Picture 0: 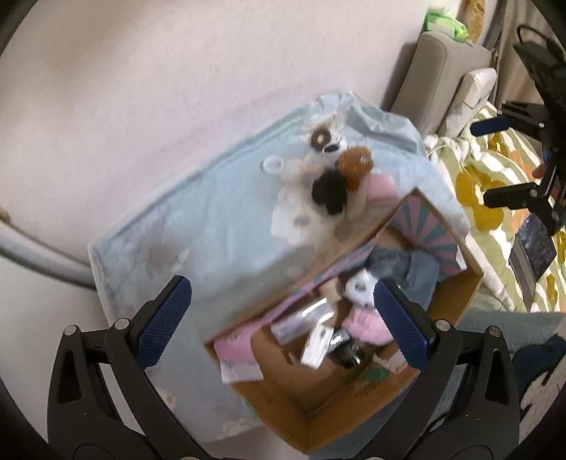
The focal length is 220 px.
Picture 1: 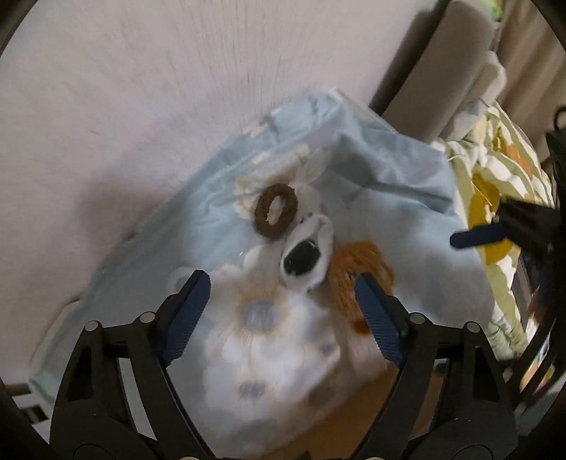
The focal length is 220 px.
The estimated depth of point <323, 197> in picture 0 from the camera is 0.324 m.
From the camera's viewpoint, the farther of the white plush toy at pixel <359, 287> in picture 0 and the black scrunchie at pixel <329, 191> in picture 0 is the black scrunchie.
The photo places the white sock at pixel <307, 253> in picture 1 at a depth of 0.161 m.
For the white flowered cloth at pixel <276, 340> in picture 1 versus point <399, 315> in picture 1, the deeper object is the white flowered cloth at pixel <276, 340> in picture 1.
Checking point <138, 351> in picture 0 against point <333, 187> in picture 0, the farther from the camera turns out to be point <333, 187> in picture 0.
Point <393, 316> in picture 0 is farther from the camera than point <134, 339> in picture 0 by 0.023 m.
